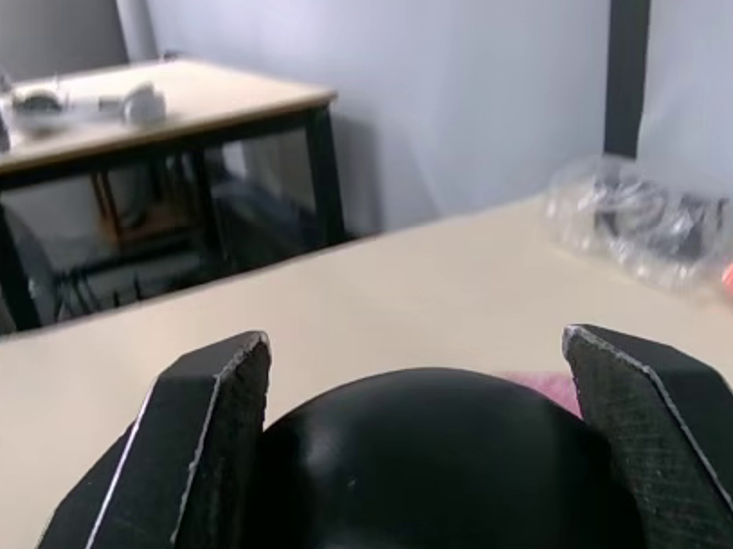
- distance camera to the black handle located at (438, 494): 7.1 cm
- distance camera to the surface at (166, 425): 6.7 cm
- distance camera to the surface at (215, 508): 6.6 cm
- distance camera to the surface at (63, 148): 125.0 cm
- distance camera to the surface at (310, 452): 7.9 cm
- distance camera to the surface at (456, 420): 7.9 cm
